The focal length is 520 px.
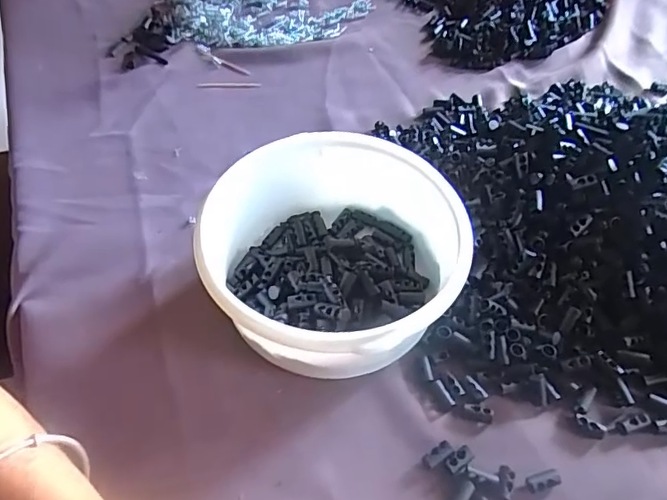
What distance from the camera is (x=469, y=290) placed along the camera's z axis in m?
0.352

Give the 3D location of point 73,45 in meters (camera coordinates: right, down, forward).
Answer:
(-0.276, -0.218, 0.553)

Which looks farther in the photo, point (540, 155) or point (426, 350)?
point (540, 155)

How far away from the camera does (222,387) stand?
328mm

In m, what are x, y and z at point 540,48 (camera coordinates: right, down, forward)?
(0.216, -0.210, 0.541)

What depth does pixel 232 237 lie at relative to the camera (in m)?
0.367

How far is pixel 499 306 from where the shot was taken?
1.131 feet

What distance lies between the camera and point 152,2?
0.604 m

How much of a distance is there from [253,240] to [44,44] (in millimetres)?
368

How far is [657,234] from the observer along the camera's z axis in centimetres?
33.9

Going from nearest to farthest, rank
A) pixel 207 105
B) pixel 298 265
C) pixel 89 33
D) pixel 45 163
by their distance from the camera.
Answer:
pixel 298 265 < pixel 45 163 < pixel 207 105 < pixel 89 33

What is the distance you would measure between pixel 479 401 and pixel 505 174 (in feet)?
0.532

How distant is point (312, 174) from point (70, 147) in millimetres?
233

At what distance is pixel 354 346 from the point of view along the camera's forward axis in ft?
0.890

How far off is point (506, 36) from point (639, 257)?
0.971 feet

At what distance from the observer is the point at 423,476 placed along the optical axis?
0.301 metres

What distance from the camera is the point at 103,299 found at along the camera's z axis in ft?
1.192

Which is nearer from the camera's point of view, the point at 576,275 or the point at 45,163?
the point at 576,275

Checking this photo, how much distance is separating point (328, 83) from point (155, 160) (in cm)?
18.4

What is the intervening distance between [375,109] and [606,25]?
29.2 centimetres

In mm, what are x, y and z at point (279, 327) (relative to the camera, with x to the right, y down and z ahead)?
(-28, 41, 272)

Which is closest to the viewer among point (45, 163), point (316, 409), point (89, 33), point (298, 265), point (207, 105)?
point (316, 409)

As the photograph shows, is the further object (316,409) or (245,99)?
(245,99)
